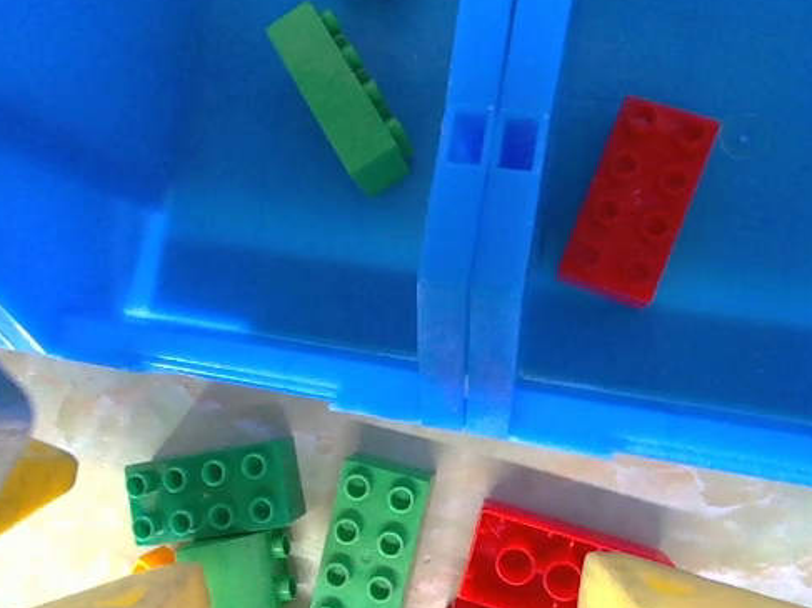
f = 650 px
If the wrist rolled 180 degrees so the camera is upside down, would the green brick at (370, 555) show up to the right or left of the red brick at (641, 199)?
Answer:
right
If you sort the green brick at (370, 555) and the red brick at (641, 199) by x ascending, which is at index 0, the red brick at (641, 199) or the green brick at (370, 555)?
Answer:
the green brick
